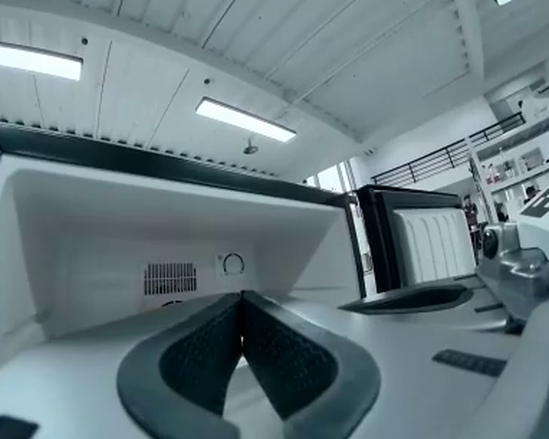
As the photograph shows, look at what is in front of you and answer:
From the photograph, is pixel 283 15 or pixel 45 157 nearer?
pixel 45 157

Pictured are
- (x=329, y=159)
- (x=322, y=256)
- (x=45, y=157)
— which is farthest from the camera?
(x=329, y=159)

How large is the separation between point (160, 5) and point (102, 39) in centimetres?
57.4

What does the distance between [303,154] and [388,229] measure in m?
3.657

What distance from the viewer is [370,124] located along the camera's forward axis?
3.014m

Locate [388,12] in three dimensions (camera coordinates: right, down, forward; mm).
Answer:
(1058, -1676, 1276)

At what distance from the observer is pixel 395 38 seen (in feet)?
5.074

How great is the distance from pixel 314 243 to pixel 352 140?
10.360 ft

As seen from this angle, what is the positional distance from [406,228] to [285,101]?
2112 mm

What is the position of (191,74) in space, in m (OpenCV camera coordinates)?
(-0.742, -1.353, 1.642)

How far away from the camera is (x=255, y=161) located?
3.767 metres

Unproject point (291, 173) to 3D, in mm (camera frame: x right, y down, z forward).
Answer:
(363, -966, 4543)

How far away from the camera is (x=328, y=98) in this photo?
92.41 inches

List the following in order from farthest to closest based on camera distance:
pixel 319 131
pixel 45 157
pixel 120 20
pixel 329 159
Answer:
1. pixel 329 159
2. pixel 319 131
3. pixel 120 20
4. pixel 45 157

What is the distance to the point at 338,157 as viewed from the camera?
13.321 ft

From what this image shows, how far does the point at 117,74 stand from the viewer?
4.541 feet

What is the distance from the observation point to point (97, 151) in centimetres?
11.2

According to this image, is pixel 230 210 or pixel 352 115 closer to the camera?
pixel 230 210

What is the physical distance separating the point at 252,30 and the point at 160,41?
2.428 feet

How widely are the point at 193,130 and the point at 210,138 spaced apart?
12.48 inches

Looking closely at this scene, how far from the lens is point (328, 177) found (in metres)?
7.011

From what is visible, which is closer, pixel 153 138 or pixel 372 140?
pixel 153 138

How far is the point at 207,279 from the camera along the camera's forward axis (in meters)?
0.357
